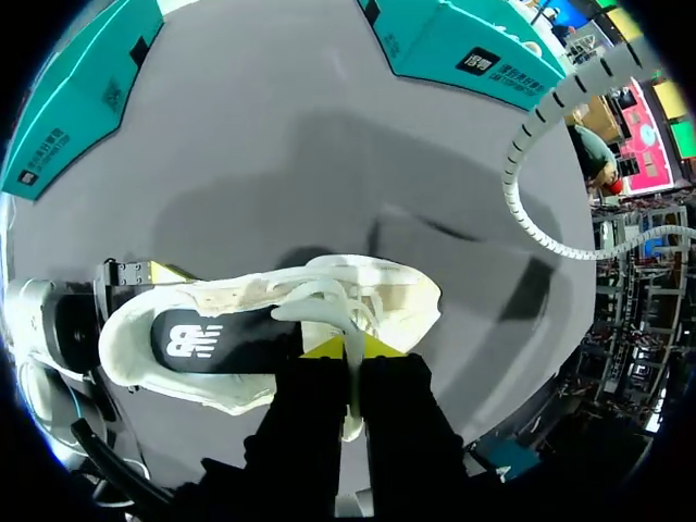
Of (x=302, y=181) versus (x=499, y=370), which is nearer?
(x=302, y=181)

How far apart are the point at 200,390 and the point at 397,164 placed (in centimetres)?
29.2

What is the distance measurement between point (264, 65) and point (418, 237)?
29.0 cm

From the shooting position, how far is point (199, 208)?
0.634ft

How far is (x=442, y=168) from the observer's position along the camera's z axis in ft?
0.839

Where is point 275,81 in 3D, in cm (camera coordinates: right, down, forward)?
(-9.3, -20.4, 21.1)

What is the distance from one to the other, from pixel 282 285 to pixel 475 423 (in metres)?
0.389

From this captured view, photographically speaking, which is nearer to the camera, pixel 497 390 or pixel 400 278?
pixel 400 278

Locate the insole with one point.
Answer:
(216,340)

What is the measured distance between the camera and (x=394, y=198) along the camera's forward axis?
0.240 meters

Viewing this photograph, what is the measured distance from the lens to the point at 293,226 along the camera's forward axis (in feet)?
0.707

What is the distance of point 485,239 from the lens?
26.9 cm

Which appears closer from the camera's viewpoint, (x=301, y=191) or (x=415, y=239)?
(x=301, y=191)

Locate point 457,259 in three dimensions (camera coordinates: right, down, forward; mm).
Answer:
(125, 10, 257)

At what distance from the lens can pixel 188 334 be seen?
15.2cm

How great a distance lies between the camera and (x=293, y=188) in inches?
8.51

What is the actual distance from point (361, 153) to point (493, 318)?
276 millimetres

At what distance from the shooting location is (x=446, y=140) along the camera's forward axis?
260mm
